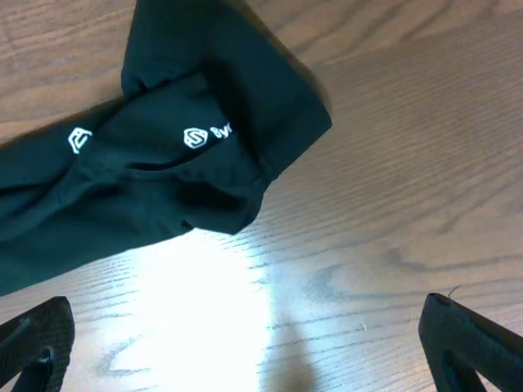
The remaining forward travel before the fingers are even with the black garment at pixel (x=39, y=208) is 19 centimetres.
The black garment is positioned to the gripper's left.
